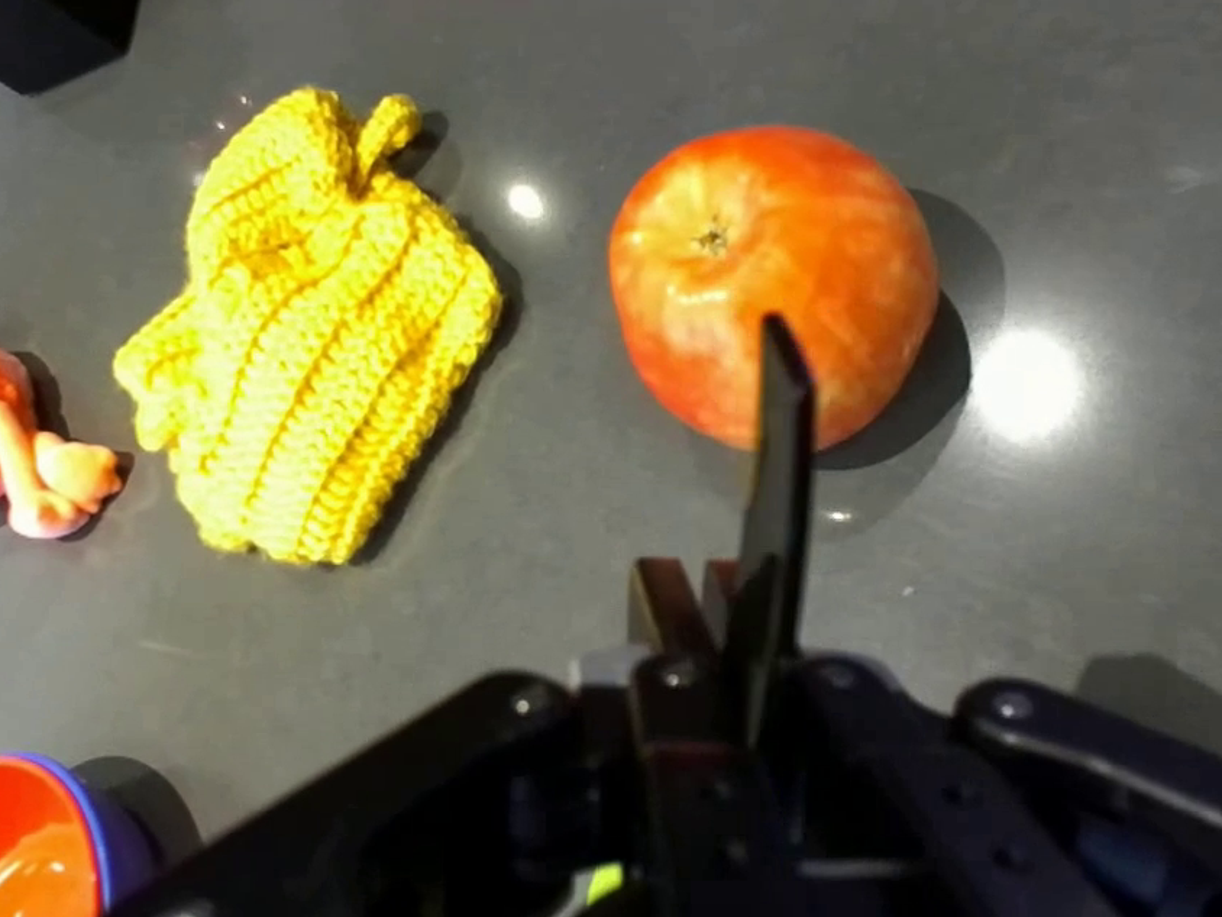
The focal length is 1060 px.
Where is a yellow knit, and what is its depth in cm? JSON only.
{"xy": [290, 374], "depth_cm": 39.7}
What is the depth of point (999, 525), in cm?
29.7
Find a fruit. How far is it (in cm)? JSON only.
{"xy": [766, 226], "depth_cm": 26.8}
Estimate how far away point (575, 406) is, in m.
0.382
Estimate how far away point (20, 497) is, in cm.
50.2
